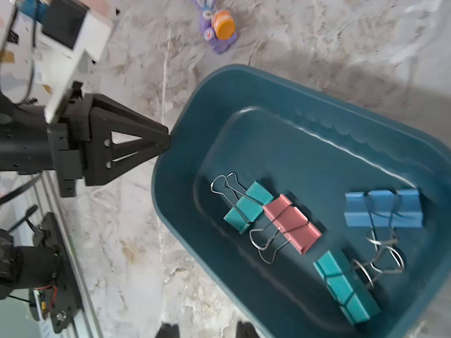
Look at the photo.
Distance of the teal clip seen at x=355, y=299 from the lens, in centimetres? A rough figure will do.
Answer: 21 cm
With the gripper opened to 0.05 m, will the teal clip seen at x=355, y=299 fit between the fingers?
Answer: yes
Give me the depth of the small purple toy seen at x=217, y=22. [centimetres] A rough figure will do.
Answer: 33 cm
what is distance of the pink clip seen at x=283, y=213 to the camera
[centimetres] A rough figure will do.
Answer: 26 cm
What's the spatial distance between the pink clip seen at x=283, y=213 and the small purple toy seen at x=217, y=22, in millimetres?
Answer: 226 mm
